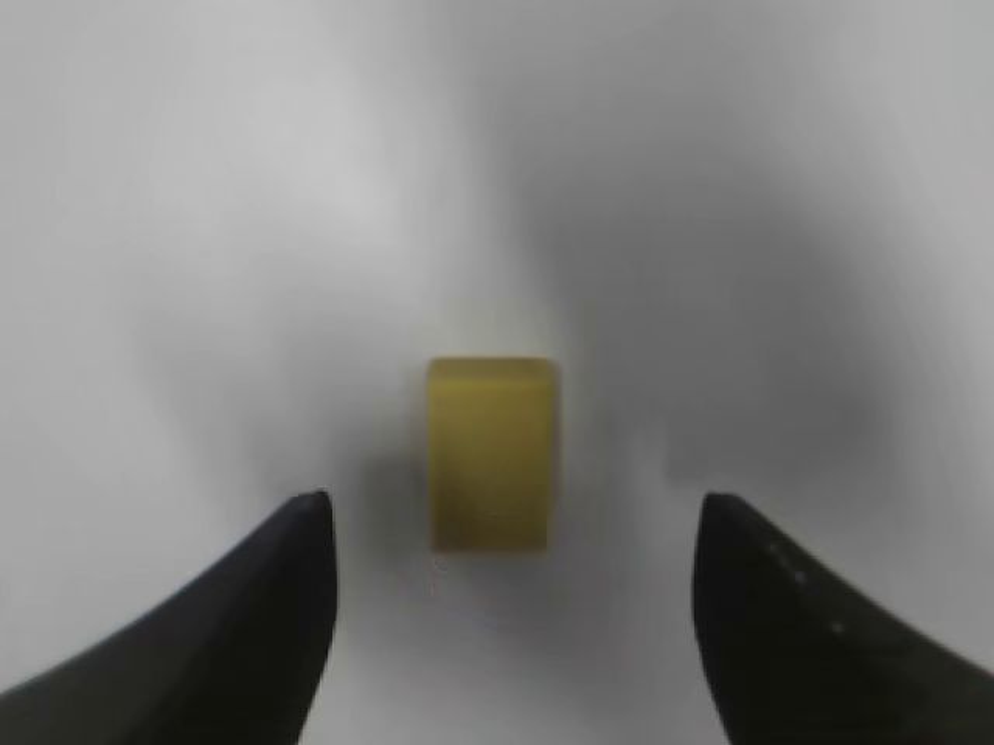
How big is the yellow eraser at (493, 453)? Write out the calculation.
Real size ≈ 3.4 cm
Edges: (493, 357), (493, 551)
Size in the image = 551 − 357 = 194 px
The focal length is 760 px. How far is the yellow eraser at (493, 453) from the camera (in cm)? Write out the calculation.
Distance from the camera = focal length × real size ÷ size in the image = 760 × 3.4 ÷ 194 = 13.3 cm
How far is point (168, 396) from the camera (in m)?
0.139
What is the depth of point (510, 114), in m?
0.124
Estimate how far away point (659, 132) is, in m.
0.125
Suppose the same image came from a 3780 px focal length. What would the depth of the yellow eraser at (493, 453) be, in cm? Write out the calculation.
Distance from the camera = focal length × real size ÷ size in the image = 3780 × 3.4 ÷ 194 = 66.2 cm
